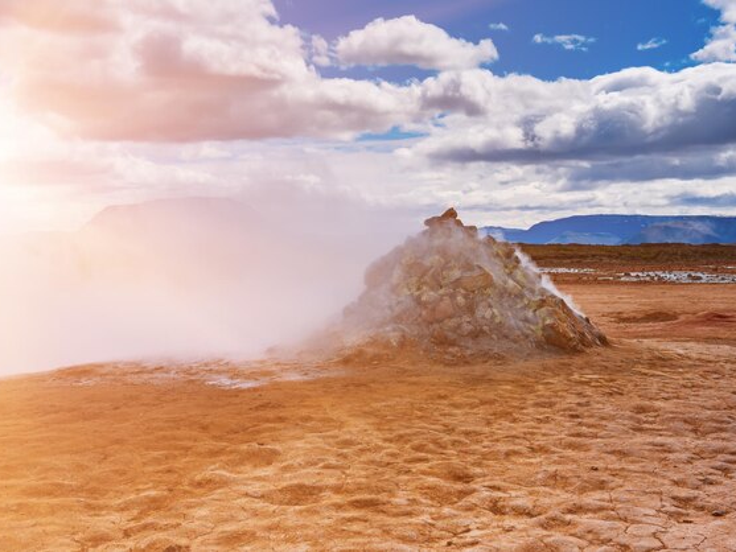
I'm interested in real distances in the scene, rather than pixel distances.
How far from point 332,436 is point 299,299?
36.9ft

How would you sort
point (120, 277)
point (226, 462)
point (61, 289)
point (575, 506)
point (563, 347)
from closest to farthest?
point (575, 506) → point (226, 462) → point (563, 347) → point (61, 289) → point (120, 277)

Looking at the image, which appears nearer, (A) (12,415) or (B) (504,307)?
(A) (12,415)

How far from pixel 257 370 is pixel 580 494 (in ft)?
25.9

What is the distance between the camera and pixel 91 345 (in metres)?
16.0

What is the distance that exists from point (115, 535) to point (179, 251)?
26996 mm

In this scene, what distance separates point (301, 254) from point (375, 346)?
1076cm

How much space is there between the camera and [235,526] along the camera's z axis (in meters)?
5.33

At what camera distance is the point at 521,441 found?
7.75 metres

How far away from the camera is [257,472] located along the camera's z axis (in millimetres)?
6716

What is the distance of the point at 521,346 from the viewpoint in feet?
44.7

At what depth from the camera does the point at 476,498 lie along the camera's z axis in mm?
5962

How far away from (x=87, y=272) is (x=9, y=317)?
199 inches

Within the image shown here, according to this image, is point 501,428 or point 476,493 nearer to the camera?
point 476,493

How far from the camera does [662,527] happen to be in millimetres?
5294

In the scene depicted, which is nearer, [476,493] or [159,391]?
[476,493]

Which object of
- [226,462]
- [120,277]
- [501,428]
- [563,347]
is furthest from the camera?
[120,277]

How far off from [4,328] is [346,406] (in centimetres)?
1291

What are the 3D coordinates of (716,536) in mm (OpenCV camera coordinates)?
(2894, 2166, 5090)

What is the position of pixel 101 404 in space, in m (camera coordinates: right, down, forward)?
(-4.36, 2.10, 9.83)

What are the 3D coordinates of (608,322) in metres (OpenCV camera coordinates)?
(8.68, 1.70, 22.07)

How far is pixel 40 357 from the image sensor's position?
15154 mm

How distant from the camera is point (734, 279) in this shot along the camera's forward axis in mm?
42099
